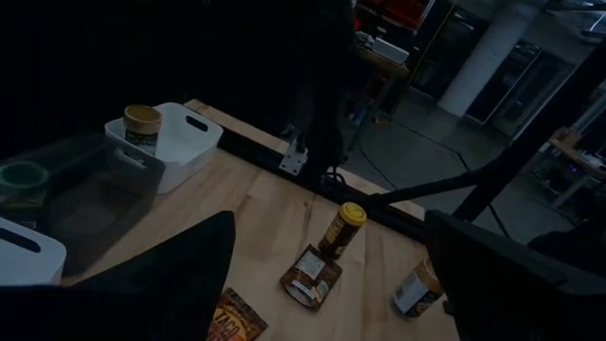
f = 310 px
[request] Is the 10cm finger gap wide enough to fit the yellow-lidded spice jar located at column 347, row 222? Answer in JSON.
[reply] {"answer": true}
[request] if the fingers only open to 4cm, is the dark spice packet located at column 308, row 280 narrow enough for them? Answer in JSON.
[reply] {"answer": false}
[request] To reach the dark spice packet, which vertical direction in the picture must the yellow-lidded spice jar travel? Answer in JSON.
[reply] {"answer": "down"}
